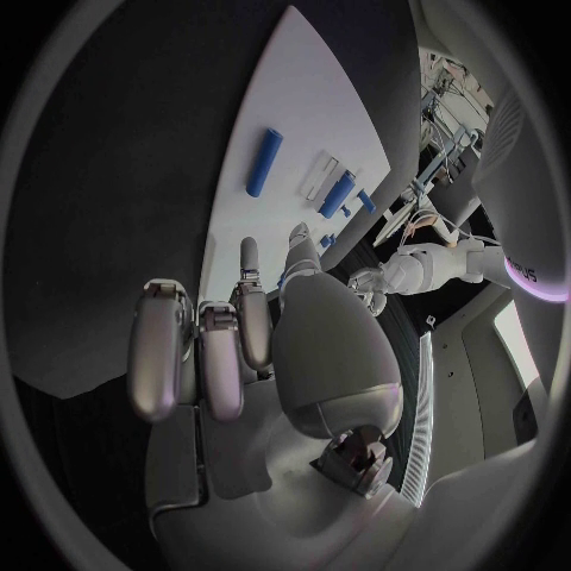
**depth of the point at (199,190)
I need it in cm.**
11.7 centimeters

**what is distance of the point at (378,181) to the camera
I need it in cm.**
31.4 centimeters

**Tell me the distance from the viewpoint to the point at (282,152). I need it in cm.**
13.2 centimeters

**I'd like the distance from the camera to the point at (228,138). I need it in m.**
0.099 meters

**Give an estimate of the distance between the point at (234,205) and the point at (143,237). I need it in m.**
0.090 meters

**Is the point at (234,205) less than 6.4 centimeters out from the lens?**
nope

